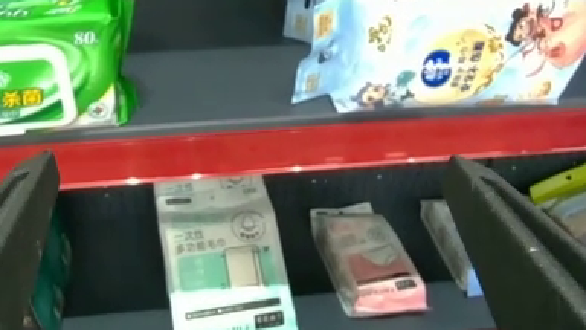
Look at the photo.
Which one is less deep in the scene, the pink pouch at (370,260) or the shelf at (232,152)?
The shelf
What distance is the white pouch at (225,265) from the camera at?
Approx. 0.697 m
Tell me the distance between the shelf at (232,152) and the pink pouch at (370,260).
Approx. 0.434 m
